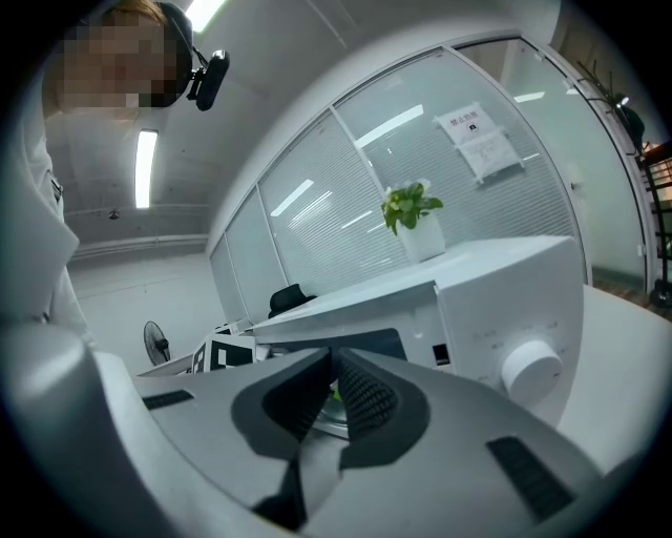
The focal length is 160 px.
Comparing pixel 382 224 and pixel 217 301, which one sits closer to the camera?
pixel 382 224

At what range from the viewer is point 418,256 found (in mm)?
251

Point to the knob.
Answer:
(531, 368)

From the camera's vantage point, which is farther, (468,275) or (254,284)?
(254,284)

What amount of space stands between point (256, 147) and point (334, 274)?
1.689 metres

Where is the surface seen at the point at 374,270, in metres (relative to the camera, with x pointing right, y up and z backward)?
(0.226, -0.005, -0.994)

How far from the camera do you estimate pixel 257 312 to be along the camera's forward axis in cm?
180.6

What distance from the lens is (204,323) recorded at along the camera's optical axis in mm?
2204

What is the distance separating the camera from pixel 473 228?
0.679m

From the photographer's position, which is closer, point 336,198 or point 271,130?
point 336,198

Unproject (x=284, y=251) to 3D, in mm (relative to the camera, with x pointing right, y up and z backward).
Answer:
(-497, 164, -1386)

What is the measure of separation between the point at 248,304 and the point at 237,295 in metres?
0.306

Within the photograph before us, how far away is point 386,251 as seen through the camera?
0.936 meters

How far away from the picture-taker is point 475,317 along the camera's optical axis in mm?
72

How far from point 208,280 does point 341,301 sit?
11.050ft

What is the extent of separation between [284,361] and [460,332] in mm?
105

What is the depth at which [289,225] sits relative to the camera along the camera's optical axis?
4.304 ft

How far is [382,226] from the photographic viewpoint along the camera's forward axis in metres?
0.925
